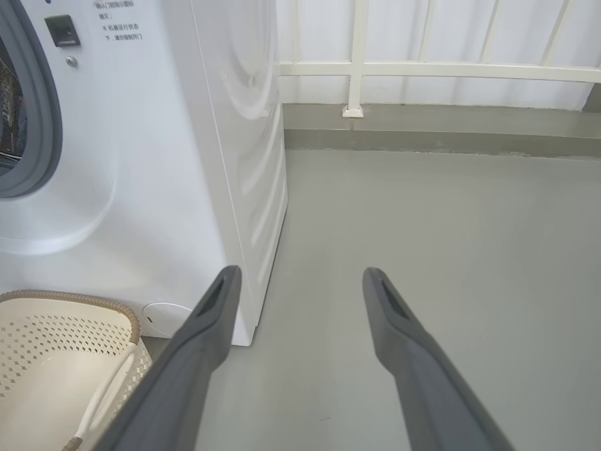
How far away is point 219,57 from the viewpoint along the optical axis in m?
0.286

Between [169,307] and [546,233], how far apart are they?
0.766 m

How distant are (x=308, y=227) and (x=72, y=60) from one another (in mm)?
537

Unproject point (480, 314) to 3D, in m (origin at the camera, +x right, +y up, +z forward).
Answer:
(0.306, -0.152, 0.521)

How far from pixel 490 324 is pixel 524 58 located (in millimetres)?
877

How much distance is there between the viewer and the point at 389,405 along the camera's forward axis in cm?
41.8

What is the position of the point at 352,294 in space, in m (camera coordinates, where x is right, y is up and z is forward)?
(0.096, -0.126, 0.566)

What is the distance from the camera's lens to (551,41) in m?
0.869

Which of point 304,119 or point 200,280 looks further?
point 304,119

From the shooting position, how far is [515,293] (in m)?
0.551

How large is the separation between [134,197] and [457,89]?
113.1 centimetres

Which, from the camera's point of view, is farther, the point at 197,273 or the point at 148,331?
the point at 148,331

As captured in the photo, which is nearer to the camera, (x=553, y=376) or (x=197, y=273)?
(x=197, y=273)

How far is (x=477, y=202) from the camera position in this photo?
764mm

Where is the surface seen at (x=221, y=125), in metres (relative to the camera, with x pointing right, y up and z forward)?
(-0.079, 0.100, 0.306)

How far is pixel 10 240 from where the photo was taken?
0.383 m

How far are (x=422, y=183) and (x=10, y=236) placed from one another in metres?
0.852

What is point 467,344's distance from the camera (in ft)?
1.579

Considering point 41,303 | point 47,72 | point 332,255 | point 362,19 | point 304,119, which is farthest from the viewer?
point 304,119

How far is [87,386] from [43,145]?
382mm

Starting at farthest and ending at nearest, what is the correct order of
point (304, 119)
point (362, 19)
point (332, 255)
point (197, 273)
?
point (304, 119), point (362, 19), point (332, 255), point (197, 273)

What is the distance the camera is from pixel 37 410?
43.2 cm

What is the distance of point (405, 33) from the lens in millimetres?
907
